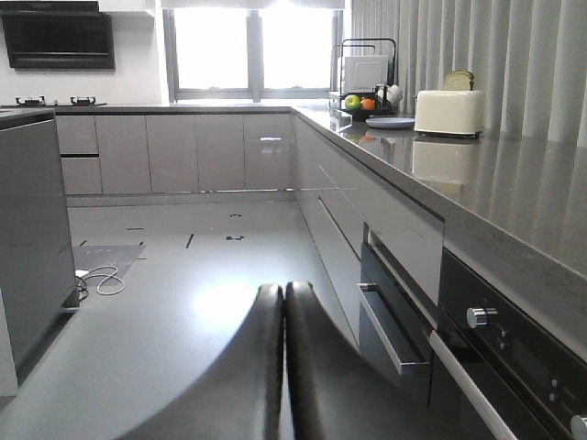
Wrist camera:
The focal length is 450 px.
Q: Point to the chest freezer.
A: not in frame
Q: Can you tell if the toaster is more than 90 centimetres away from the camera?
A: yes
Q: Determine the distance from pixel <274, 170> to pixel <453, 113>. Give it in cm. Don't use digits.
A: two hundred fifty-two centimetres
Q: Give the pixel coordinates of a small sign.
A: small sign not visible
